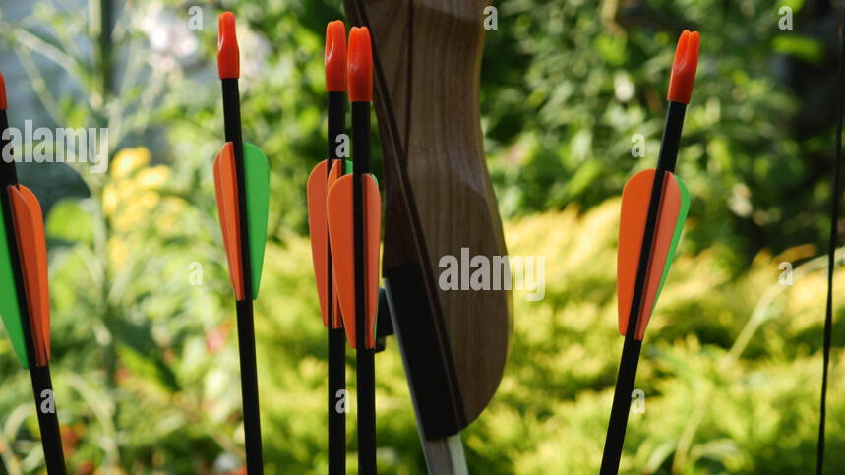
Q1. I'm curious how long the orange arrow nock located at (x=359, y=65) is. I need it in millimetres. No need to be exact. Digits only.
A1. 31

Q2. Grasp planning: width of the orange arrow nock located at (x=359, y=65), in millimetres? No need to be exact. Digits only.
A2. 9

Q3. Let's figure out how wide the orange plastic vane located at (x=32, y=267) is. I need it in millimetres. No need to be exact. Digits only.
A3. 11

Q4. How long is the orange plastic vane located at (x=32, y=267) please, in millimetres? No need to be exact. Digits only.
A4. 78

Q5. camera to the orange plastic vane located at (x=32, y=267) distance pls
I need it in millimetres. No need to be exact. Digits only.
A5. 571

